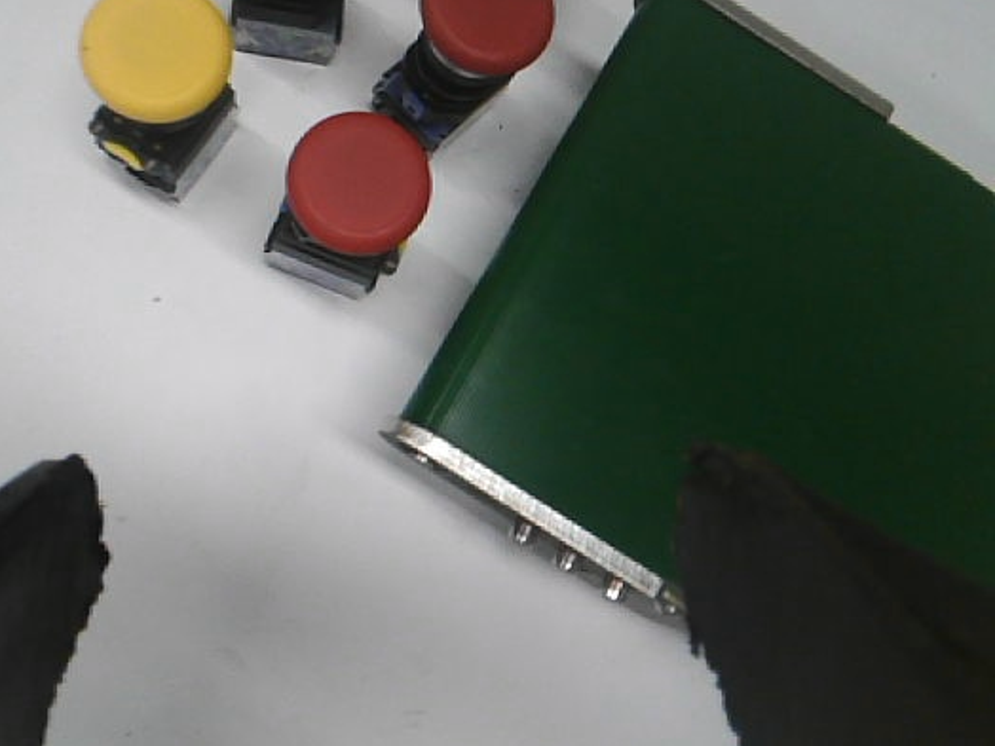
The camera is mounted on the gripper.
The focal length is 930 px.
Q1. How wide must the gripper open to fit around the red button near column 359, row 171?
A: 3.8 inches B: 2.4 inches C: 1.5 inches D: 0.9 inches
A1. C: 1.5 inches

